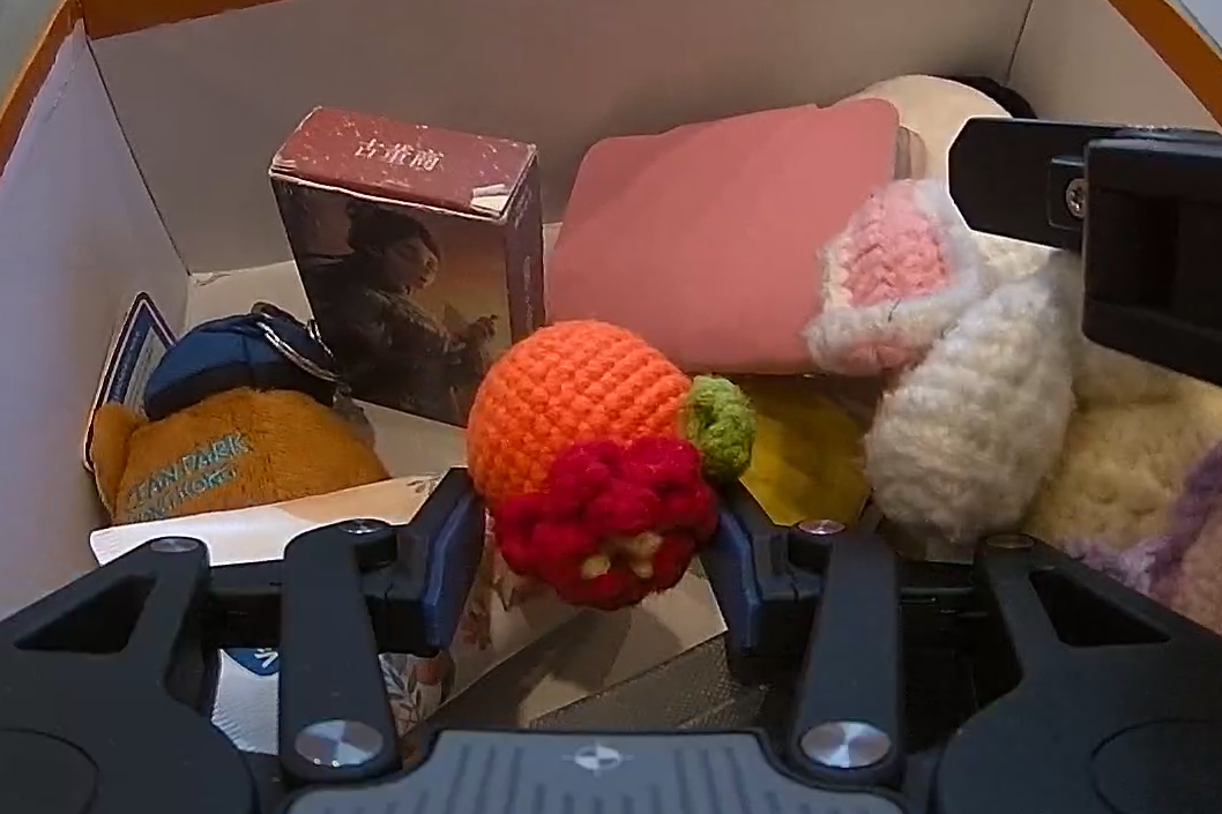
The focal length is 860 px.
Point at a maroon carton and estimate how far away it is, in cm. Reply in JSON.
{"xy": [418, 256], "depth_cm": 17.8}
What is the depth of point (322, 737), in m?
0.061
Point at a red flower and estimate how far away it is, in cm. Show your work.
Position in the image: (602, 517)
Opposite edges: (506, 562), (707, 484)
Size in pixels = √((707 − 506)² + (562 − 484)²) = 216 px
Actual size ≈ 3.0 cm
Depth = focal length × actual size ÷ size in pixels = 860 × 3.0 ÷ 216 = 11.9 cm
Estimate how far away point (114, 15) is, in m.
0.188
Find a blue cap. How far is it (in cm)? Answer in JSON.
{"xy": [226, 365], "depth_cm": 17.8}
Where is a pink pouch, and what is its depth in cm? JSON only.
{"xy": [707, 245], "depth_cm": 21.0}
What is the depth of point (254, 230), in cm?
25.0
